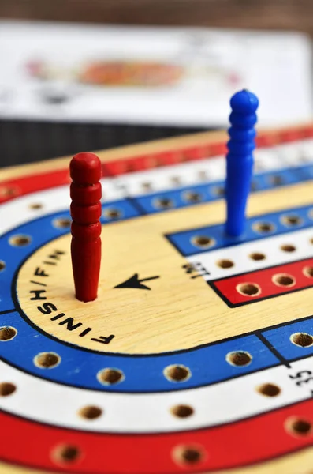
Question: Estimate the distance between the camera and the blue peg at (240,159). In metres, please.
Answer: 0.235 m

Question: Estimate the camera's range to the red peg at (85,224). In metres, please.
Answer: 0.209 m

Question: i need the depth for the peg hole at (188,455)
In metres, please.
Answer: 0.188 m

